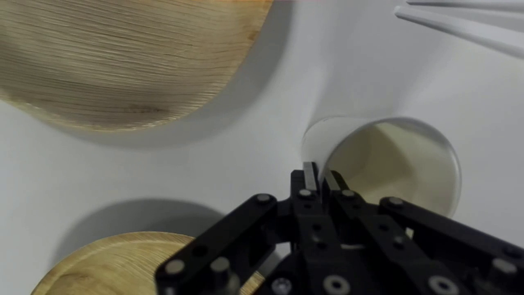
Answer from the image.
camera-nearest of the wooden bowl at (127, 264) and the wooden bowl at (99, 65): The wooden bowl at (99, 65).
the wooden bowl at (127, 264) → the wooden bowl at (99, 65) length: 0.173 m.
